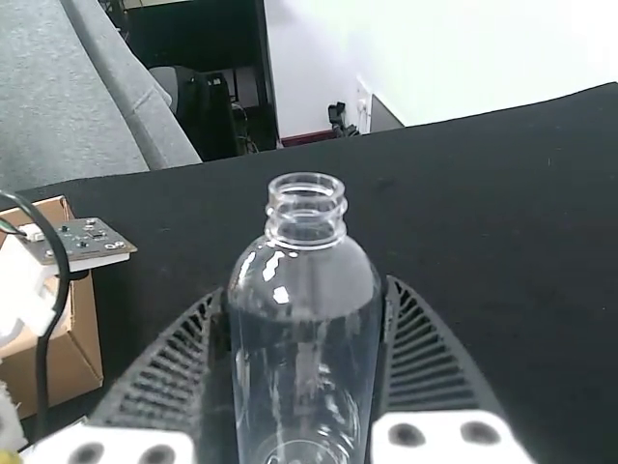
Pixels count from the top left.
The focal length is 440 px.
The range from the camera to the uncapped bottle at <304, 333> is 11.6 cm.
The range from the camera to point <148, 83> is 64.5 cm.
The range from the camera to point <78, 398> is 25.7 cm.
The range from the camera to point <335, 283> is 11.7 cm.
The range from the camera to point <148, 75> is 65.1 cm.
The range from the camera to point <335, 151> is 43.3 cm.
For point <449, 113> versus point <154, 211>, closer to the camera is point <154, 211>.
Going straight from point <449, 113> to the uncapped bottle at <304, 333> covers 90.9 cm.
